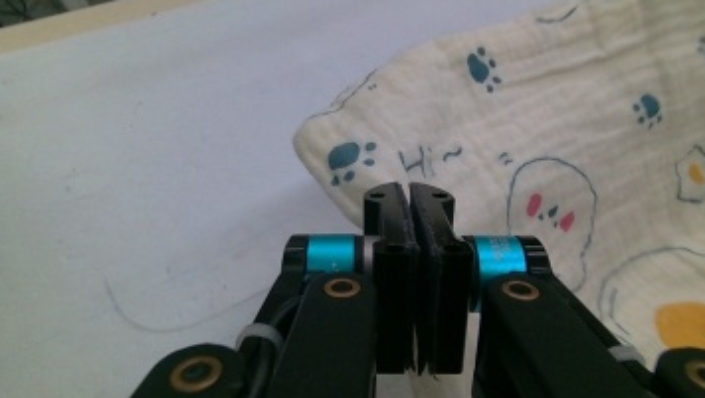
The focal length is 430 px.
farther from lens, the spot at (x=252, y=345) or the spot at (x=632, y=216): The spot at (x=632, y=216).
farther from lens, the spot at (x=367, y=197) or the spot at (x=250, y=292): The spot at (x=250, y=292).
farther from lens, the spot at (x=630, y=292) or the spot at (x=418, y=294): The spot at (x=630, y=292).
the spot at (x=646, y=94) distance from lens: 172mm.
